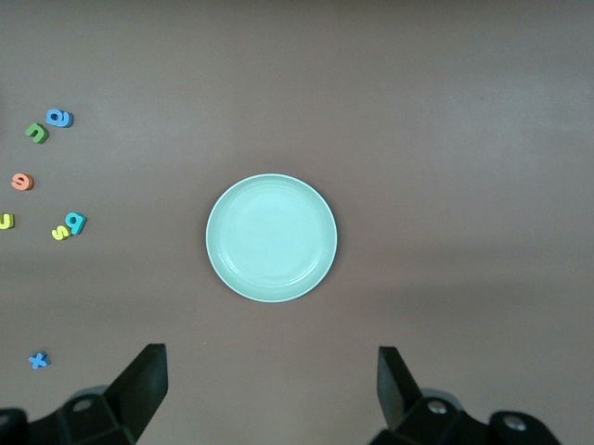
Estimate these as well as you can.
From where the picture was taken, the green plate @ <271, 237> is about 563 millimeters away.
As far as I can tell, point <40, 46> is 526 millimeters from the camera.
In camera coordinates, point <525, 354> has a depth of 593 millimeters.
